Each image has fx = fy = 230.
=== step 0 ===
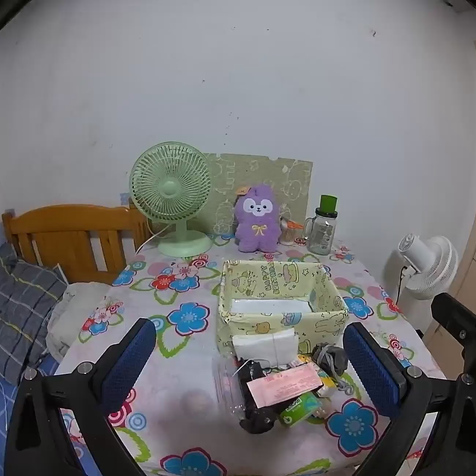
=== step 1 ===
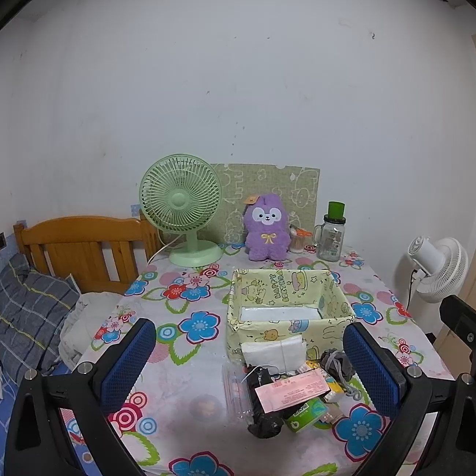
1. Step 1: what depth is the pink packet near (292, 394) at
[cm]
25 cm
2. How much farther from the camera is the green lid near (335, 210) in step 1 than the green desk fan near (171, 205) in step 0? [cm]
11 cm
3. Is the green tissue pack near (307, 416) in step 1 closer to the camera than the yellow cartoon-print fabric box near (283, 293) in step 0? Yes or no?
Yes
